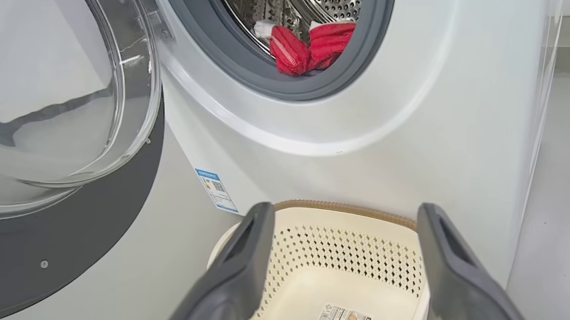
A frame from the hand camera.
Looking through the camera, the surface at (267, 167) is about 0.585 meters away.
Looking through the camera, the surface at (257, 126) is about 0.559 meters away.
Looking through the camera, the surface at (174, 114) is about 0.647 meters away.
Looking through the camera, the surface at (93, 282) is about 0.757 meters away.
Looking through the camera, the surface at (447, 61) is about 0.309 meters away.
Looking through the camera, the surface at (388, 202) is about 0.473 meters away.
